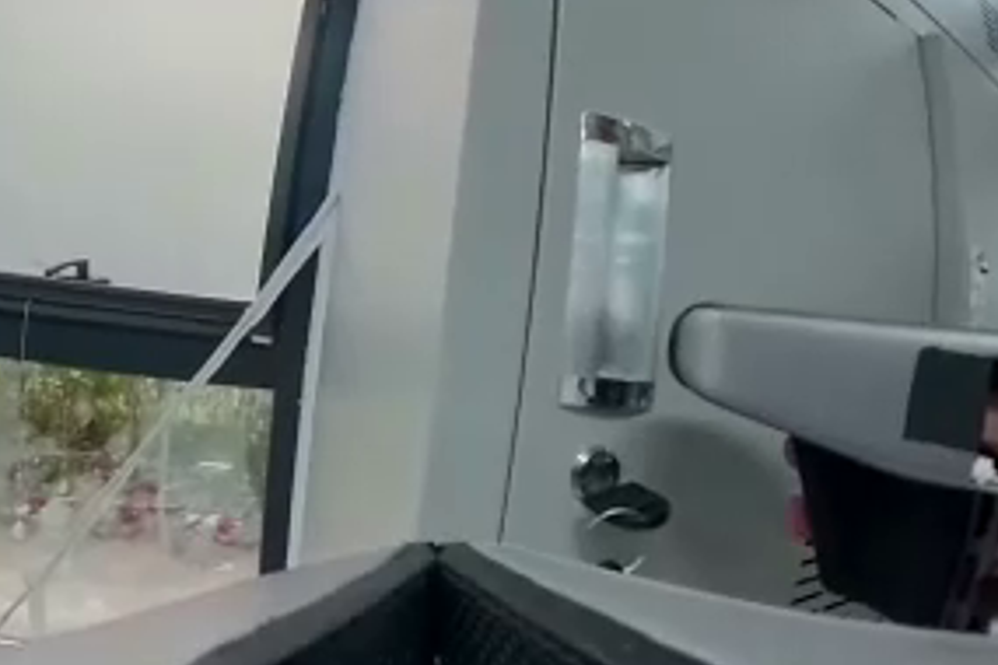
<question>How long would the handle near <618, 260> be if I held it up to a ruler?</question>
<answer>Around 10.4 cm.</answer>
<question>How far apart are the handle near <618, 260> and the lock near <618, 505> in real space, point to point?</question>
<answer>Around 8.5 cm.</answer>
